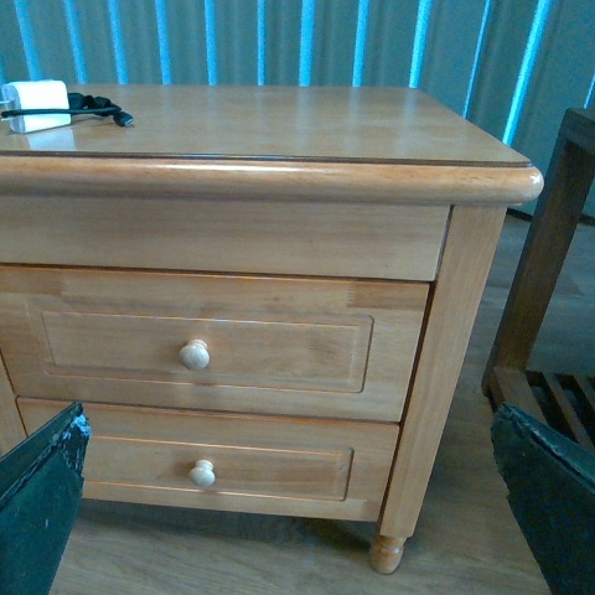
Align with the charger at pixel (37, 104): left or right? Tell me briefly.
Left, no doubt.
lateral delta fingertips to the small round knob at pixel (195, 353)
Give it in inches. No need to be exact. Tell me briefly.
Best guess: 2 in left.
Say whether I should move up or down, in my camera's view, to point at the charger at pixel (37, 104). Tell me briefly.
Shift up, then it points at the charger at pixel (37, 104).
The small round knob at pixel (195, 353): still ahead of the fingertips after they advance 22 in in the direction they face? (yes/no)
no
